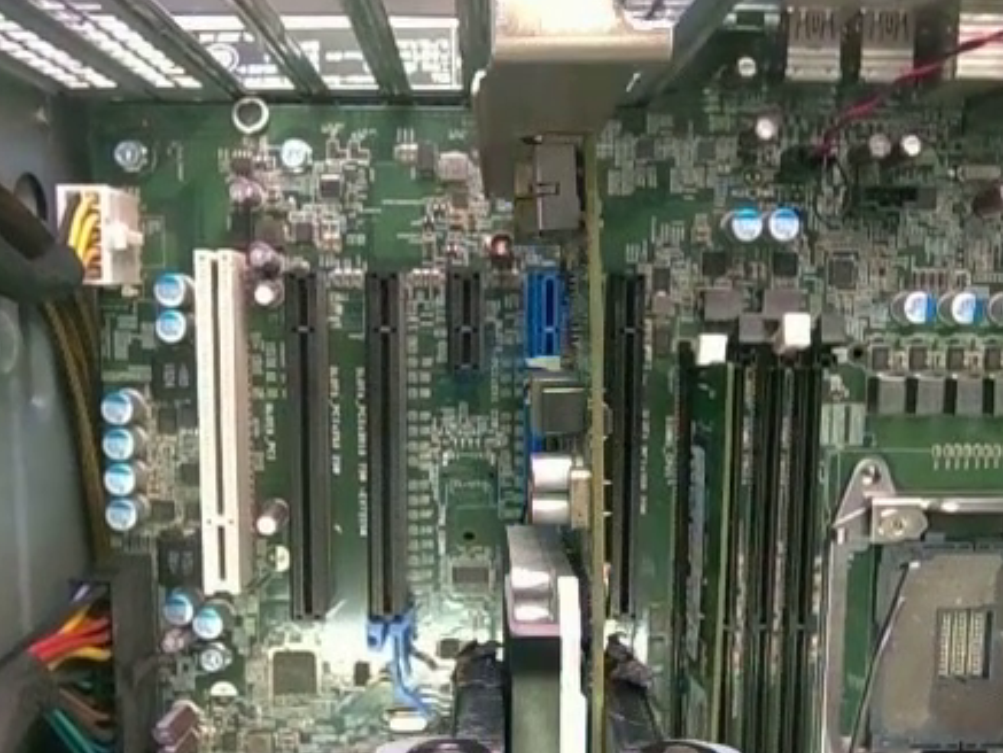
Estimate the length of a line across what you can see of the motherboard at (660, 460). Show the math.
Actual size: about 15.9 cm
Opposite edges: (658, 706), (665, 107)
Apparent size = sqrt((665 - 658)^2 + (706 - 107)^2) = 599 px
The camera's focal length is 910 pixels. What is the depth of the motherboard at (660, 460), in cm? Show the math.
Depth = focal length * actual size / apparent size = 910 * 15.9 / 599 = 24.2 cm
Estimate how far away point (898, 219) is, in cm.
23.5
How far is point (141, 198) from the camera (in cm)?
22.9
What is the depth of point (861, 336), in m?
0.237
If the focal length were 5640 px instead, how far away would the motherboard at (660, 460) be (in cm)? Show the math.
Depth = focal length * actual size / apparent size = 5640 * 15.9 / 599 = 149.7 cm
